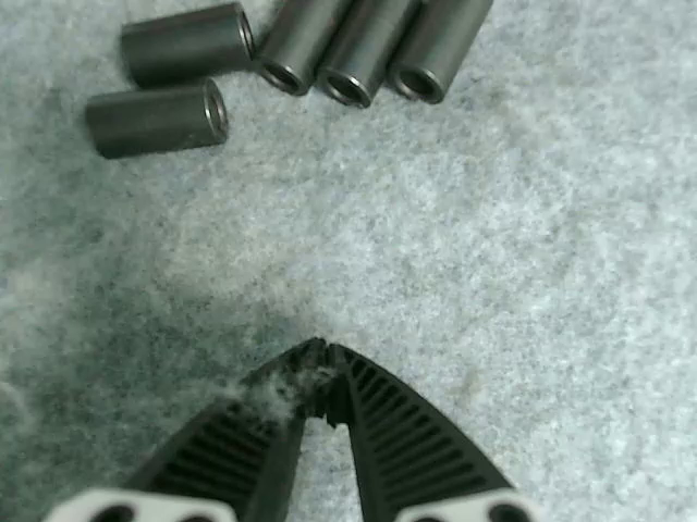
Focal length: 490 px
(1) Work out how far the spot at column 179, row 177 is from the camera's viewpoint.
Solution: roughly 137 mm
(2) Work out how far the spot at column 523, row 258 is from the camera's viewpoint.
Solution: roughly 131 mm
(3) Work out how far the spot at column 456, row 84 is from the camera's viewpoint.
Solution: roughly 140 mm
